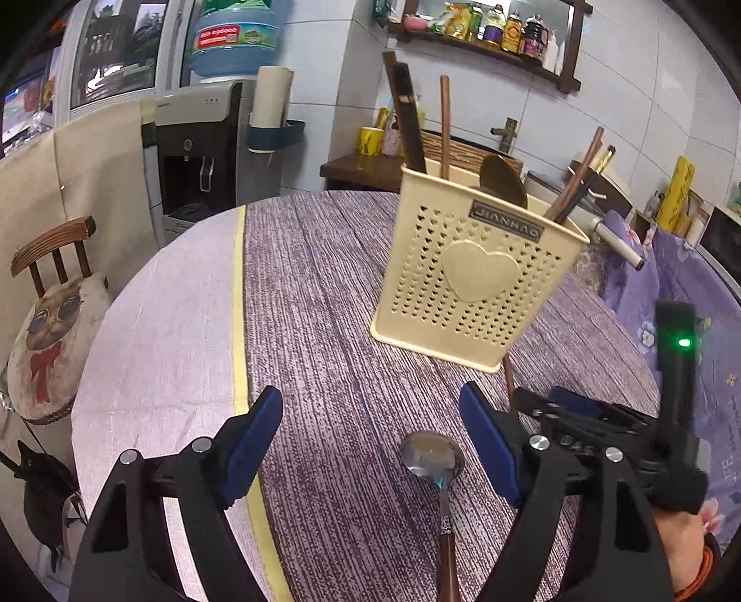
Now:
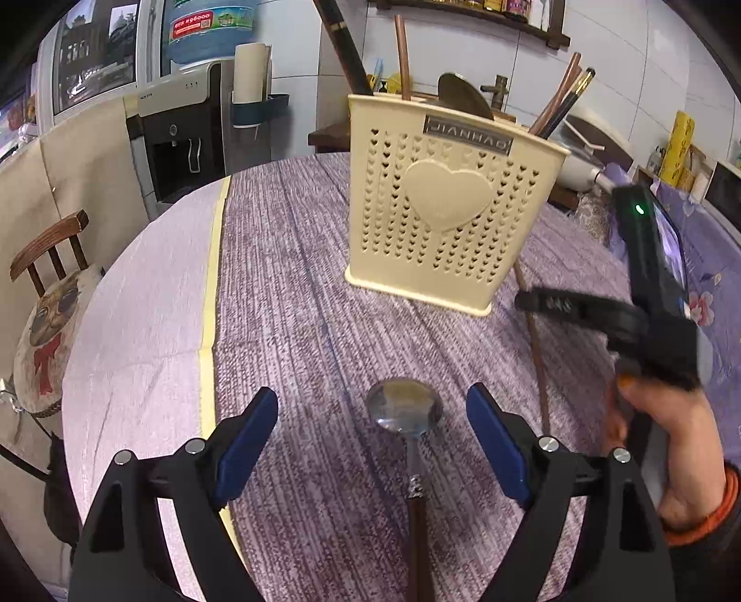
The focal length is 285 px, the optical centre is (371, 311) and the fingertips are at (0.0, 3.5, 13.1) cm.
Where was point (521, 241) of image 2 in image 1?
[535, 312]
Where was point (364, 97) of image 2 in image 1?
[417, 173]
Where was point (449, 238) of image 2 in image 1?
[474, 308]
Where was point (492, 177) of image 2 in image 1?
[520, 259]
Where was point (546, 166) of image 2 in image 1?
[568, 253]
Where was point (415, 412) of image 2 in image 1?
[438, 460]
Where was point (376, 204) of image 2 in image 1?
[412, 273]
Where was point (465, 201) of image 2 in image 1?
[494, 279]
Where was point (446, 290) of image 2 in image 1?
[463, 350]
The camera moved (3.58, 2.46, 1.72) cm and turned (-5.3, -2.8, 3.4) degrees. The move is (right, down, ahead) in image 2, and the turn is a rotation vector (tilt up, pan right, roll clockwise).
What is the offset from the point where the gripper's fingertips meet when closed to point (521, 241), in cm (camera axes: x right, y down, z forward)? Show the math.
In image 1: (535, 312)
Lens distortion: too large to triangulate
Depth by eye ≈ 18.1 cm
Right of the camera ≈ 10.9 cm
Down from the camera ≈ -5.1 cm
From the fingertips = (right, down, depth) − fingertips = (10.9, -5.1, 18.1) − (0.0, 3.5, 13.1) = (10.9, -8.6, 5.0) cm
Between the fingers? no
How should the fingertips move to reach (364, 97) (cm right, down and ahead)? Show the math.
In image 1: (417, 173)
Lens distortion: too large to triangulate
Depth by eye ≈ 13.0 cm
Right of the camera ≈ -0.4 cm
Down from the camera ≈ -12.4 cm
From the fingertips = (right, down, depth) − fingertips = (-0.4, -12.4, 13.0) − (0.0, 3.5, 13.1) = (-0.4, -15.9, -0.1) cm
Between the fingers? no
